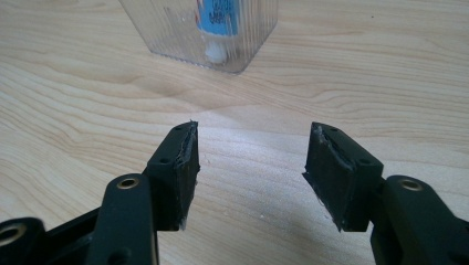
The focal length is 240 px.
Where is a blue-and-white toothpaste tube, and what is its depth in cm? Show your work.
Pixel: (217, 18)
Opposite edges: (200, 32), (238, 32)
Apparent span = 238 − 200 = 38 px
True span ≈ 2.6 cm
Depth = focal length × true span / apparent span = 240 × 2.6 / 38 = 16.4 cm
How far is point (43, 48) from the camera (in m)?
0.263
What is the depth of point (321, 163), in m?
0.092
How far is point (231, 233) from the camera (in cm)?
12.7
